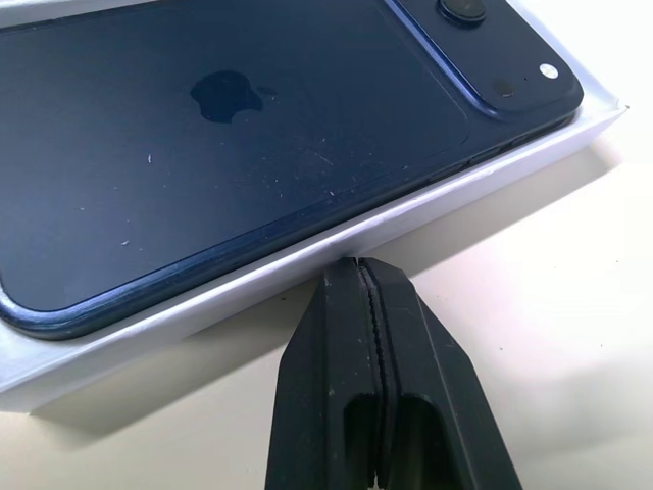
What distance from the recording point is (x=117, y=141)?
0.086 m

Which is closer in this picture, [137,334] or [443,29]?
[137,334]

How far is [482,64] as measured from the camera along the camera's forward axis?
0.110 metres

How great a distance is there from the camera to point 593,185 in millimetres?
134

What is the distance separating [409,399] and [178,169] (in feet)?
0.207

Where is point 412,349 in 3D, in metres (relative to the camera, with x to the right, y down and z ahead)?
(0.014, 0.016, 0.062)

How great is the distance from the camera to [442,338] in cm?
6.6

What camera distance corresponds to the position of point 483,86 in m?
0.107

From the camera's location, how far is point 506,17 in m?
0.123

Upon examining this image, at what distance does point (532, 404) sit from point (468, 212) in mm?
55

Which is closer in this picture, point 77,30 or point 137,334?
point 137,334

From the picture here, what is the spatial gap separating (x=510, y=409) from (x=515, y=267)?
0.130 feet

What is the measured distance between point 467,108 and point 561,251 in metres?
0.054

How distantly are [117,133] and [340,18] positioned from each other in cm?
6.8

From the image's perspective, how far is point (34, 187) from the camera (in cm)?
7.9

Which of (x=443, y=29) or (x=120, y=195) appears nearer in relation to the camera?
(x=120, y=195)

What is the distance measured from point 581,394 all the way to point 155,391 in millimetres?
104

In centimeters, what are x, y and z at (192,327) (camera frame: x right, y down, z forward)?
(-2.8, 1.8, 8.6)

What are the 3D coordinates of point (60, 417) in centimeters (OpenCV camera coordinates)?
(-5.7, 3.7, 8.6)

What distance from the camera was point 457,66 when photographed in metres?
0.109

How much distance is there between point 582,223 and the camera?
127 mm
